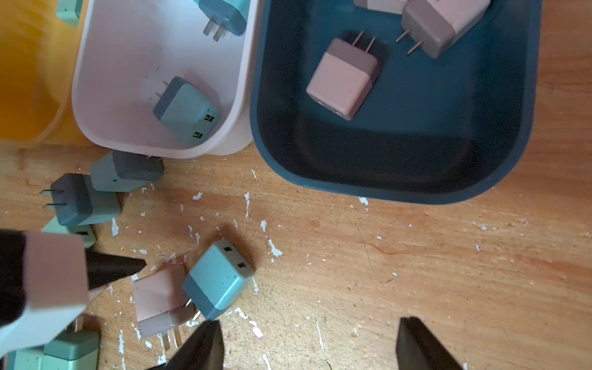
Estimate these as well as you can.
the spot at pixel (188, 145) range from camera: 26.7 cm
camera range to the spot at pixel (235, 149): 24.9 cm
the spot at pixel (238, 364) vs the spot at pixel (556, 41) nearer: The spot at pixel (556, 41)
